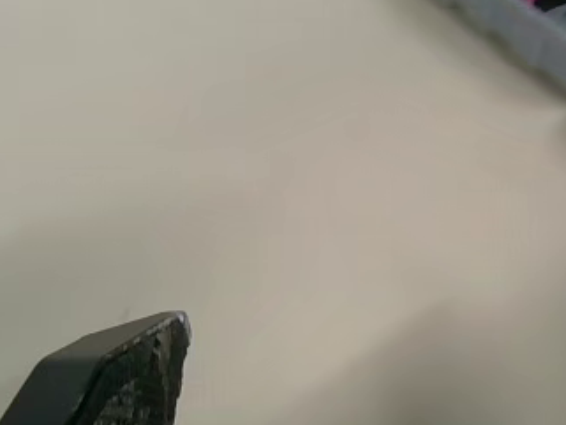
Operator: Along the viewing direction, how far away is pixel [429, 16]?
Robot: 9.7 inches
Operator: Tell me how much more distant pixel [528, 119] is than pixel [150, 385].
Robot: 4.8 inches
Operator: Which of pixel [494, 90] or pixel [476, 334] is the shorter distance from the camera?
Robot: pixel [476, 334]
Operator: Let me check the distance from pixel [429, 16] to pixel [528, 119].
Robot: 2.3 inches
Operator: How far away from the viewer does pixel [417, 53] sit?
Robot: 9.0 inches
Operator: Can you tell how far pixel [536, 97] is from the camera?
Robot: 8.6 inches
